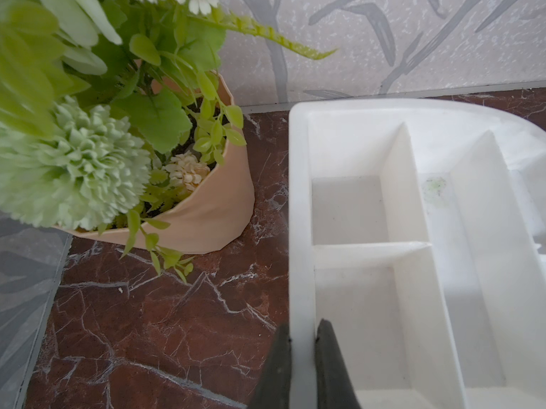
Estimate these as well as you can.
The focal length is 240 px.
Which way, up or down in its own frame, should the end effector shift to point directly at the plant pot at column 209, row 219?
down
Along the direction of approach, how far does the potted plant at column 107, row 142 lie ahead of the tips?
4.9 cm
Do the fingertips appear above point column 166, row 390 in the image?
yes
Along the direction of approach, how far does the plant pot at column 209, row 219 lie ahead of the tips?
14.8 cm
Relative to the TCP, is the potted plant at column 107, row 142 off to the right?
no
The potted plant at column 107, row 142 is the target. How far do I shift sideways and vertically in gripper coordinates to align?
9.3 cm left, then 6.0 cm up
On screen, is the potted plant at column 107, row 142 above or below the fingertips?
above
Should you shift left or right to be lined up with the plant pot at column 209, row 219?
left
